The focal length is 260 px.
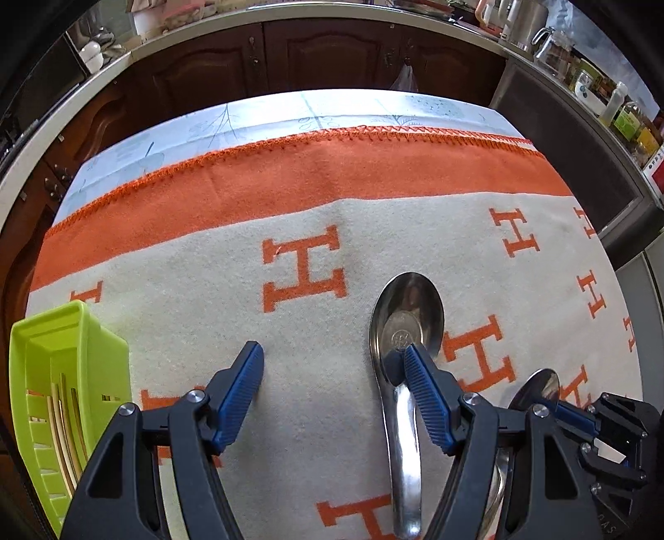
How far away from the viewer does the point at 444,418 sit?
0.225ft

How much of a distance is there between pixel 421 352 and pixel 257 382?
0.250 ft

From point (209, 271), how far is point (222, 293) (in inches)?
0.68

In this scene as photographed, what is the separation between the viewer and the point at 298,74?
1.674 feet

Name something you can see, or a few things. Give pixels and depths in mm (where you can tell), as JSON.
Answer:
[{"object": "pale patterned cloth", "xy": [290, 116], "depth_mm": 220}, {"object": "orange-and-cream blanket", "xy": [207, 315], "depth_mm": 130}, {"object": "lime green plastic basket", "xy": [62, 374]}, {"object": "steel soup spoon", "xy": [404, 332], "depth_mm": 128}]

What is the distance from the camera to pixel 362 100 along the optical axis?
0.802ft

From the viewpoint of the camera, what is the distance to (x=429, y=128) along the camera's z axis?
0.721 ft

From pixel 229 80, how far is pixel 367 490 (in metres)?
0.792

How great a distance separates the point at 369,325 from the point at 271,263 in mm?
65

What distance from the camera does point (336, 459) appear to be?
10.3 cm

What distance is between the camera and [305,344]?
0.127 metres

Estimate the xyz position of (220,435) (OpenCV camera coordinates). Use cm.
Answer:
(-3.5, 4.8, 6.5)

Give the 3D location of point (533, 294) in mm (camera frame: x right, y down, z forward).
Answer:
(151, 9, 145)

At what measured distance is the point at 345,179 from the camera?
0.562 ft

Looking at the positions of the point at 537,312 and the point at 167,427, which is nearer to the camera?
the point at 167,427

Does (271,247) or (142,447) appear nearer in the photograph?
(142,447)

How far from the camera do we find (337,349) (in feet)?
0.414

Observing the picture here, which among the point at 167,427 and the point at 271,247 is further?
the point at 271,247
